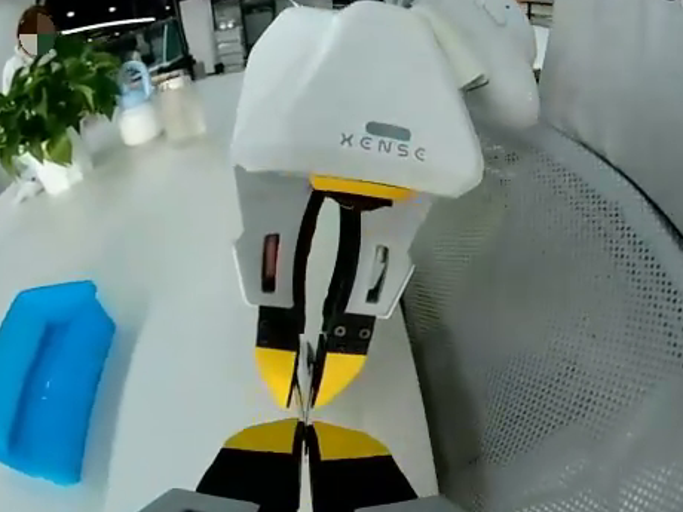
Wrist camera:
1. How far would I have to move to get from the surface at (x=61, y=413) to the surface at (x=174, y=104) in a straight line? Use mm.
529 mm
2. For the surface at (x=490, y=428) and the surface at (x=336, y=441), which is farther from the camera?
the surface at (x=490, y=428)
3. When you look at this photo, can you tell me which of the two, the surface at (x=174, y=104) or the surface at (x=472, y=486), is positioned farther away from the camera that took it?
the surface at (x=174, y=104)
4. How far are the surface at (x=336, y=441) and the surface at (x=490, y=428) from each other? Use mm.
139 mm
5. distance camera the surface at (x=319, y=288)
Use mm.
266 mm
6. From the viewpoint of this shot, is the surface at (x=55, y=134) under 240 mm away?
no
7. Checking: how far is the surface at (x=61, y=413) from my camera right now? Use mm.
128 mm
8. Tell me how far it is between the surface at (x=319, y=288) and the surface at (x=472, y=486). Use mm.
198 mm
